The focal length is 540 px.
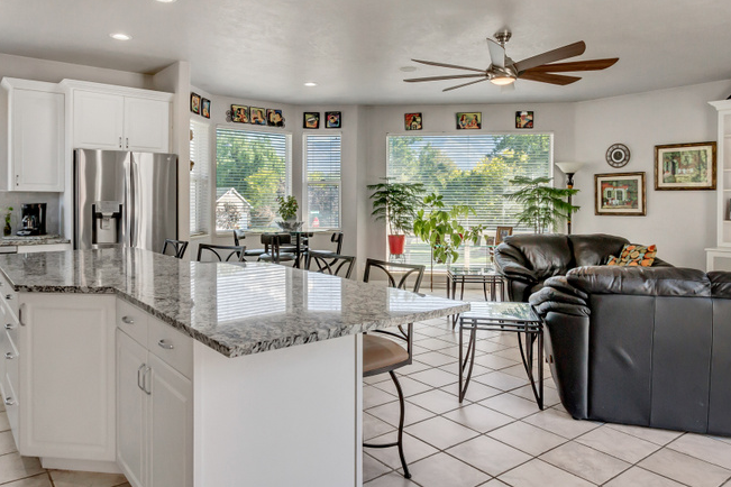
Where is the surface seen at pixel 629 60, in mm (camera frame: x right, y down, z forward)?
(2550, -1788, 5197)

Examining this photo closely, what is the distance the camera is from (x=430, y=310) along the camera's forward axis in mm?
1992

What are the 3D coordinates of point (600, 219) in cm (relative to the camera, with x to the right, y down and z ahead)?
(316, -35, 742)

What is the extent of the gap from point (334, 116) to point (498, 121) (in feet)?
7.70

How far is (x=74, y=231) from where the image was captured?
4.92m

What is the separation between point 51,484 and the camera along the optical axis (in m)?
2.49

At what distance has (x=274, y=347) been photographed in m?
1.60

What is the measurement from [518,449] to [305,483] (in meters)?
1.39

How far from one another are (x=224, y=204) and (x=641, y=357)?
17.8ft

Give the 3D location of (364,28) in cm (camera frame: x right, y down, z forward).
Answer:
(-1, -170, 415)

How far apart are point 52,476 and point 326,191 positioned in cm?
569

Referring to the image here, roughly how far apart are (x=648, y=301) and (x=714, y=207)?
4348 mm

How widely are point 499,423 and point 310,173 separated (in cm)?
528

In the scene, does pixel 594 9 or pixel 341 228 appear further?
pixel 341 228

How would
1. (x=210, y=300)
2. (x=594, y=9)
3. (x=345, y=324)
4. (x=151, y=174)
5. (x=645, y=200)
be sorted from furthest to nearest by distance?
(x=645, y=200) → (x=151, y=174) → (x=594, y=9) → (x=210, y=300) → (x=345, y=324)

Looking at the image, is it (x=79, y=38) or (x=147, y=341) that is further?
(x=79, y=38)

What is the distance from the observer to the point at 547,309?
10.6ft

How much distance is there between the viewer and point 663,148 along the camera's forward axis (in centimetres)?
670

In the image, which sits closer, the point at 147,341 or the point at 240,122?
the point at 147,341

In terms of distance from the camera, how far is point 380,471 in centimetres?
266

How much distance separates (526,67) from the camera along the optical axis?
3969 mm

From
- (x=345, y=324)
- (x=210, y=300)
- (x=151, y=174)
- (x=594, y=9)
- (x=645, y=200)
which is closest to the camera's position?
(x=345, y=324)

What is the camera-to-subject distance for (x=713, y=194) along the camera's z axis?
252 inches
